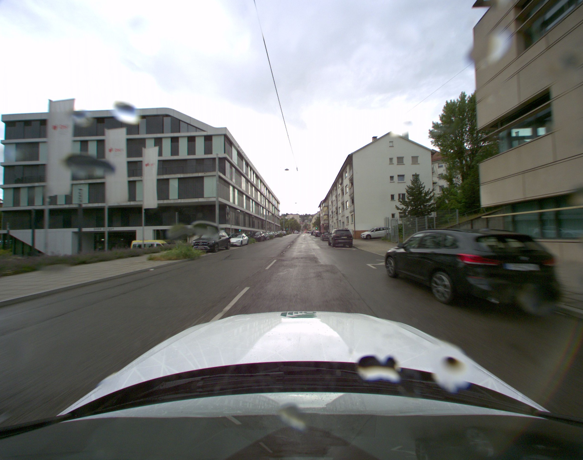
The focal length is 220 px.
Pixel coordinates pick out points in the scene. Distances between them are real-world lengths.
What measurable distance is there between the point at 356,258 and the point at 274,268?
5756 millimetres

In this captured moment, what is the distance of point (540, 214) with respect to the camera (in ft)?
31.2

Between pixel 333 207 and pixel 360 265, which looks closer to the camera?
pixel 360 265

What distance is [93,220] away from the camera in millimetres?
34600

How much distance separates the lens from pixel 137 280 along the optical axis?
8.24 m

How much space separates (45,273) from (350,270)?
1300 cm

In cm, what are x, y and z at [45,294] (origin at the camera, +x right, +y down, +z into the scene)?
(-699, 182, 610)

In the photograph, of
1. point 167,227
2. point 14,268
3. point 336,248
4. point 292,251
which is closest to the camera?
point 14,268

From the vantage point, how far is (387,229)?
86.3 feet

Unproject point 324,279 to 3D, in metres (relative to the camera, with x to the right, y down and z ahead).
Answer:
(0.98, 1.72, 7.41)

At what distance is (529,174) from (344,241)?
12.9m

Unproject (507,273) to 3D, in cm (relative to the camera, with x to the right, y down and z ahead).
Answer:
(379, 80, 391)

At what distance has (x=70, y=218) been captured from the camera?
34.6 metres

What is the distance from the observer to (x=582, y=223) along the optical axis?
8.01 meters

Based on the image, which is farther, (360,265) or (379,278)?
(360,265)

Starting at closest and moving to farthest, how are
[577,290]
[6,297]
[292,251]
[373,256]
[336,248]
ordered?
[577,290] < [6,297] < [373,256] < [292,251] < [336,248]

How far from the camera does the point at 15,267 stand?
29.8ft

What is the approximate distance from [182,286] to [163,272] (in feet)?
12.8

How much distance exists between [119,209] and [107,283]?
34.5 meters

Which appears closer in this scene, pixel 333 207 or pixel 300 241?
pixel 300 241

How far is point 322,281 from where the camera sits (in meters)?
7.08

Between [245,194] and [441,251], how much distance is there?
139 ft

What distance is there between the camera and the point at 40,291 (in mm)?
6478
